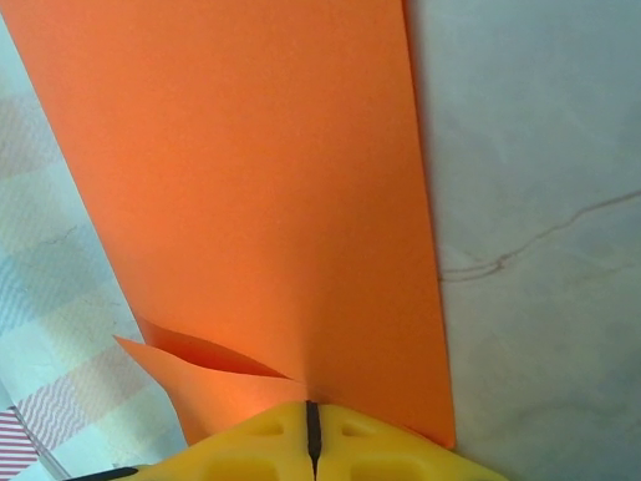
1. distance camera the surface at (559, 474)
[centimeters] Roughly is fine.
around 6 cm
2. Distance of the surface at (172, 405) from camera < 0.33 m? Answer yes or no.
yes
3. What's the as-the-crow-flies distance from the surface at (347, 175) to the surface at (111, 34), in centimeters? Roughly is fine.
around 5 cm
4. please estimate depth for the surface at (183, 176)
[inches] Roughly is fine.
around 4 in
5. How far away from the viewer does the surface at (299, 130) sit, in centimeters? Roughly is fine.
around 6 cm
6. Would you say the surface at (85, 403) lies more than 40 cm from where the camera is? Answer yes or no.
no
